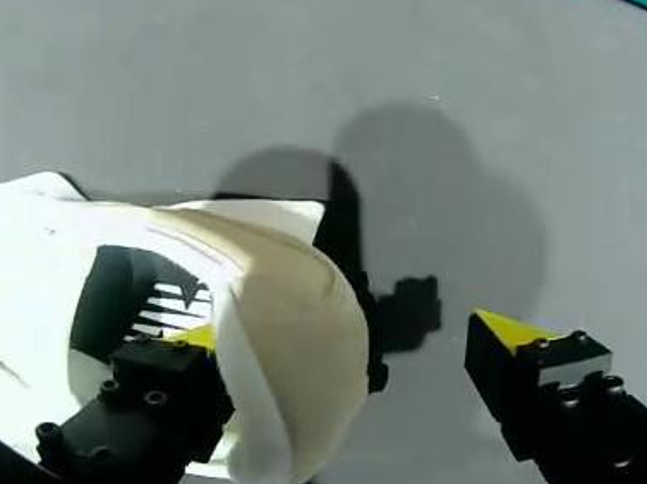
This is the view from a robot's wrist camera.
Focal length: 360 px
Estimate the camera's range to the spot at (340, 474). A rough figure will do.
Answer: 18cm
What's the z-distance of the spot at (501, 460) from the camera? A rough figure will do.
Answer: 18cm
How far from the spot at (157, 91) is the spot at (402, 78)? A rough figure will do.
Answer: 13cm
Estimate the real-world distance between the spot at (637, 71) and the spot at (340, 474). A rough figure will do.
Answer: 32cm
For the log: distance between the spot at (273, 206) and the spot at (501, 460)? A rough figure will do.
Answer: 21cm
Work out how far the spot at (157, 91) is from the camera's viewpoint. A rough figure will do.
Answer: 17cm
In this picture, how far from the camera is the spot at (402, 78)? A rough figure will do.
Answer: 16cm
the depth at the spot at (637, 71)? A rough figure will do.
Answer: 16cm
